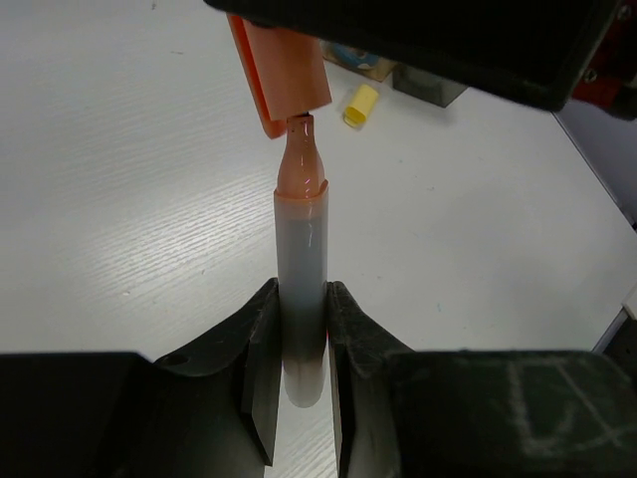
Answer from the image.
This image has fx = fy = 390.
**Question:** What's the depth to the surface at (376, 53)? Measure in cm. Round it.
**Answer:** 8 cm.

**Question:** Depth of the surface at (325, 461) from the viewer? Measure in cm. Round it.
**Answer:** 7 cm.

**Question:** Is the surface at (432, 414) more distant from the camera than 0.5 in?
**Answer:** Yes.

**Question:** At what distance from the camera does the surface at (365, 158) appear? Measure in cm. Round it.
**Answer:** 38 cm.

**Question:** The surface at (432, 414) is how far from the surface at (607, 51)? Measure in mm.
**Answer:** 73 mm.

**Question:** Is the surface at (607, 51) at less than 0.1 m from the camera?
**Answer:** Yes.

